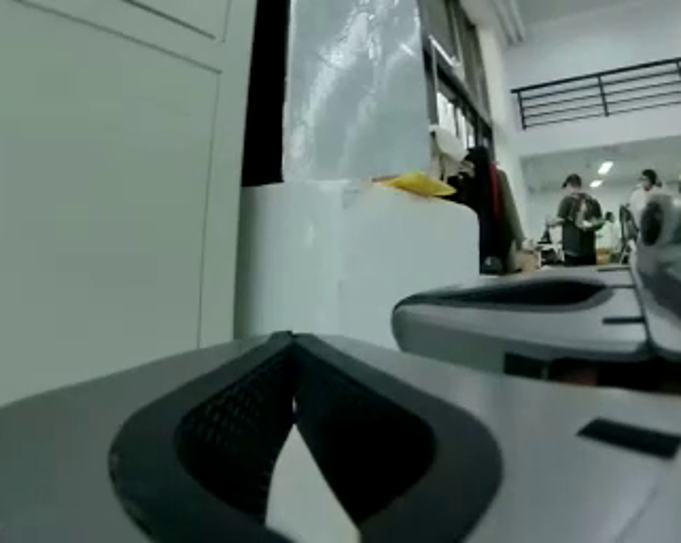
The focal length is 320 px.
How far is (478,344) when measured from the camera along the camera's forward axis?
0.12m

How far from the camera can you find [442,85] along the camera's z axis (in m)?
3.55

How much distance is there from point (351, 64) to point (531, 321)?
510 millimetres

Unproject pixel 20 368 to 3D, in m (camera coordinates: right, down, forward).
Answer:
(-0.218, 0.088, 0.169)

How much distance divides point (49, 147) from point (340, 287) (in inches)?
11.66

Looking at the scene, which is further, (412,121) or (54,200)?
(412,121)

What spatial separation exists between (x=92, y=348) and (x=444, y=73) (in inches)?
171.95

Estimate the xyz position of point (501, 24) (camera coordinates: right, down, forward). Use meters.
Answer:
(3.852, -5.120, 5.420)

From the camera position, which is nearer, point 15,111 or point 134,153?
point 15,111

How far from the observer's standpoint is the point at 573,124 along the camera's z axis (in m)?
5.64

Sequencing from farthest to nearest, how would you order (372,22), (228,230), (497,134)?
(497,134) → (372,22) → (228,230)

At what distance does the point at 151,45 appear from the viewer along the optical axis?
0.19 m

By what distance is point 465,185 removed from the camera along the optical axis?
6.883 ft

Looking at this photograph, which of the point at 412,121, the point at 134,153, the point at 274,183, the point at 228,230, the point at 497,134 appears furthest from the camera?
the point at 497,134

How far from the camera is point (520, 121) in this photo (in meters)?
6.26

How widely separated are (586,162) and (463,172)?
5.61 m

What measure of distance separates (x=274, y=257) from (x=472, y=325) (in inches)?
11.15

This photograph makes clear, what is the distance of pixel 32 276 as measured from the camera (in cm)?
16.8

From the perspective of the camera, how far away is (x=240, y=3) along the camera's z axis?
0.24 metres

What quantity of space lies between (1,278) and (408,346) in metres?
0.25

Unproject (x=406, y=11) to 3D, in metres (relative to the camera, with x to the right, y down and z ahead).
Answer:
(0.193, -0.636, 0.632)

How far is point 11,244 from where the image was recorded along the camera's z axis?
0.15 meters

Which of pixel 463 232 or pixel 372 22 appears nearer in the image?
pixel 372 22
